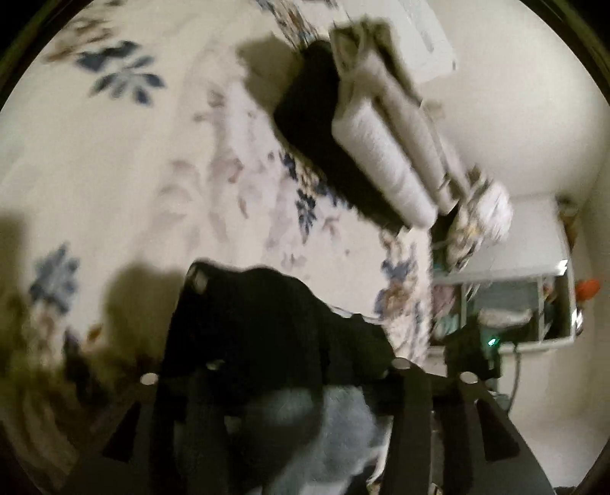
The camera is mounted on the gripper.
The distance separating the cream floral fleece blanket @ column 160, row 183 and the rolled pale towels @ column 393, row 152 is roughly 21.9 cm.
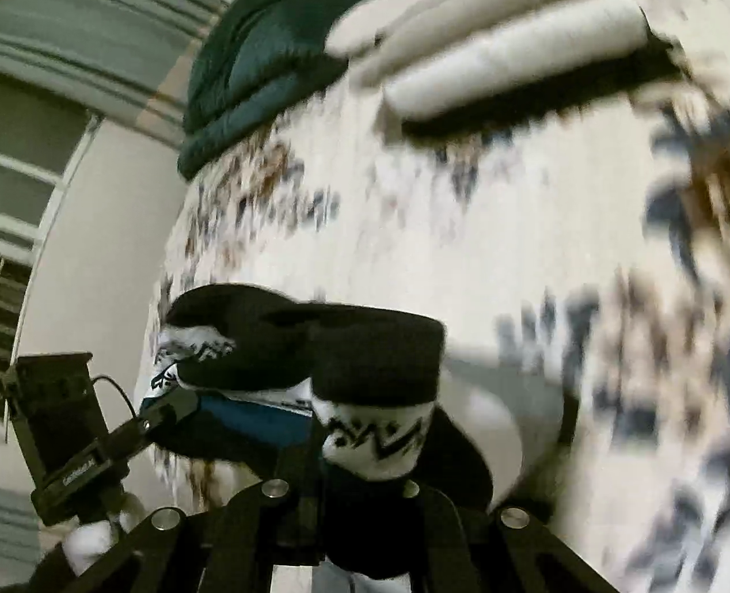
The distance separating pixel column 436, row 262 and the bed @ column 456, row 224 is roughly 3.6 cm.
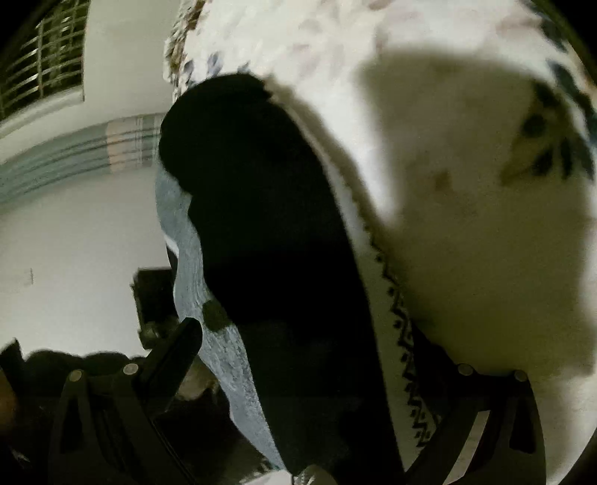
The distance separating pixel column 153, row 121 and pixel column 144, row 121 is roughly 5.0 cm.
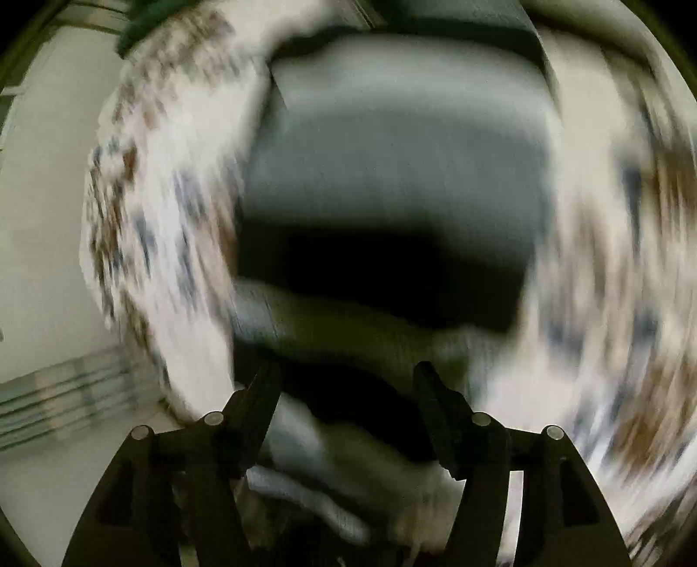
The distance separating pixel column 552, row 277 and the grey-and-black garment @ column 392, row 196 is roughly 11.2 cm.
